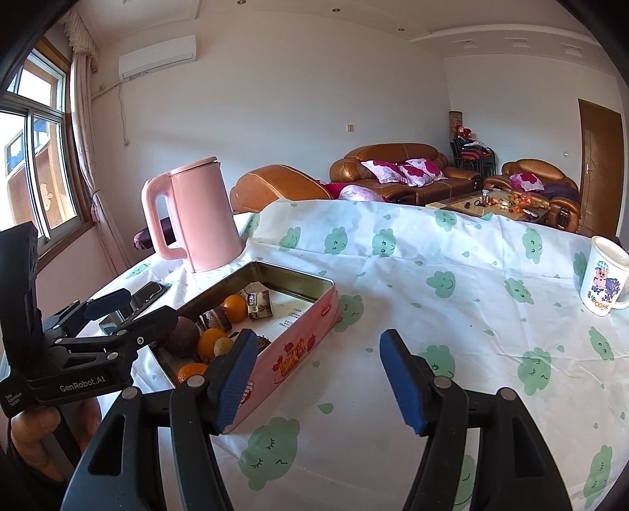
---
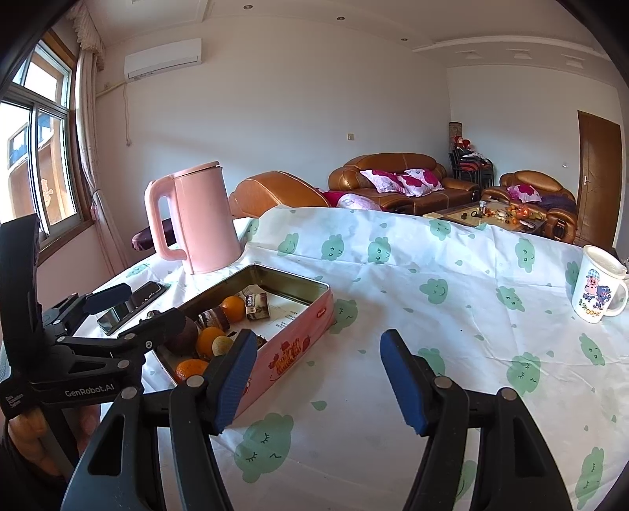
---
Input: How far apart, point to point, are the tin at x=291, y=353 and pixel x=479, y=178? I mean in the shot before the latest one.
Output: roughly 3.787 meters
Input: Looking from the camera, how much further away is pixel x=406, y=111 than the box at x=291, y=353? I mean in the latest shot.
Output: By about 2.681 meters.
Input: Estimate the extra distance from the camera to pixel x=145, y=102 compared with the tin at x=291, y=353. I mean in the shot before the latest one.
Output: 1.213 meters, approximately.
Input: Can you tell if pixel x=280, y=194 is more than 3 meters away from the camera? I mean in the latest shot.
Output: No
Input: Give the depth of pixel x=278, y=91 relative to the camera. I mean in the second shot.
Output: The camera is 2.075 meters from pixel x=278, y=91.
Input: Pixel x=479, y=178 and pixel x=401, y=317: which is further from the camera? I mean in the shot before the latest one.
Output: I think pixel x=479, y=178.
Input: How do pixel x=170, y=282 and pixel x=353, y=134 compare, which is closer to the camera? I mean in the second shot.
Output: Pixel x=170, y=282, I think.
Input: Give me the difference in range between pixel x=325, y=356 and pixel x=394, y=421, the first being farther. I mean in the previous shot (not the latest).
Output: Close to 0.076 meters.
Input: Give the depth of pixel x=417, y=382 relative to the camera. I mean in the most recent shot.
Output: 0.075 meters from the camera.
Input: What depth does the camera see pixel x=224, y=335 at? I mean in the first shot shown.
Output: About 0.247 meters from the camera.
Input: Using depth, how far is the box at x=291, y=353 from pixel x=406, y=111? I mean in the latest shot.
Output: It comes to 3.932 meters.
